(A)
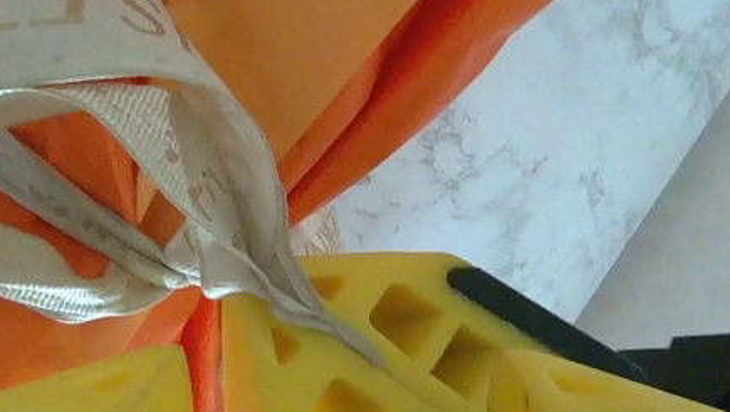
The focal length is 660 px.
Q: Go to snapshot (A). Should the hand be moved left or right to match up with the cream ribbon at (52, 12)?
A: left
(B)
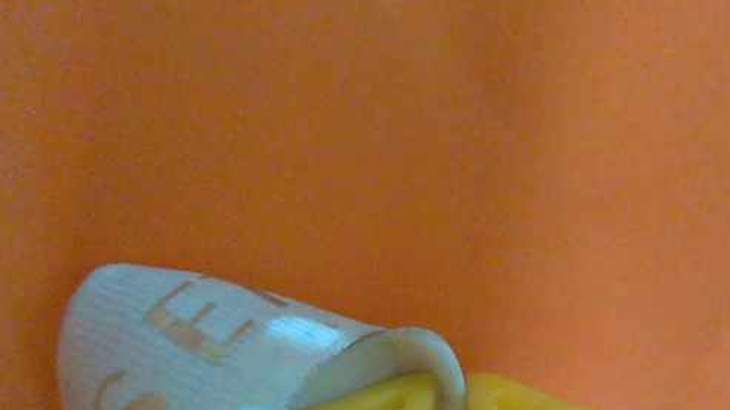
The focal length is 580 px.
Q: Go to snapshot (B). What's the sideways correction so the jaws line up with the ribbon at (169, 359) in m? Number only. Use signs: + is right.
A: -0.032
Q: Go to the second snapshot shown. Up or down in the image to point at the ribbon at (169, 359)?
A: up
